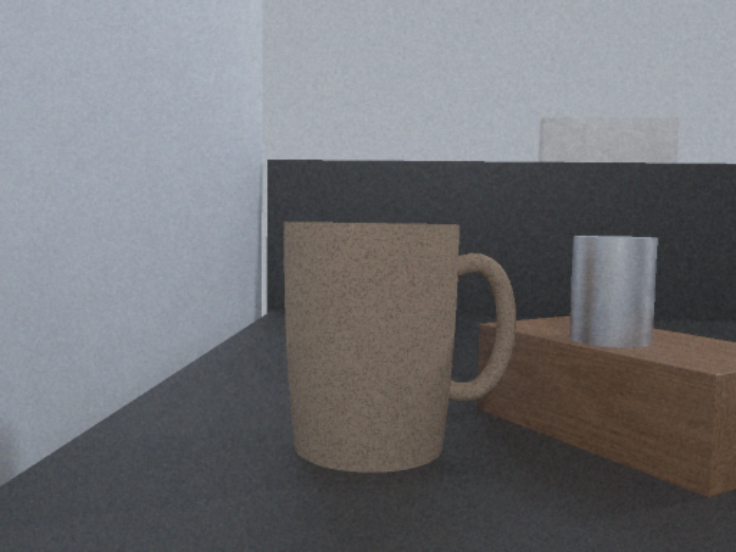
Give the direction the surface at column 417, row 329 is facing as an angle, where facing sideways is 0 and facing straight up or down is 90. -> 2 deg
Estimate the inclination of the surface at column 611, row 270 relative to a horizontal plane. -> 90 deg
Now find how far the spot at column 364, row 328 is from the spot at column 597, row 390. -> 126 millimetres
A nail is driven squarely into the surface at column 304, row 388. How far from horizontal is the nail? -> 4 deg
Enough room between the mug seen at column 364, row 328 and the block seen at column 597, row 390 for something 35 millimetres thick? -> no
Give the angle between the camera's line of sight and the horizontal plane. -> 5 deg
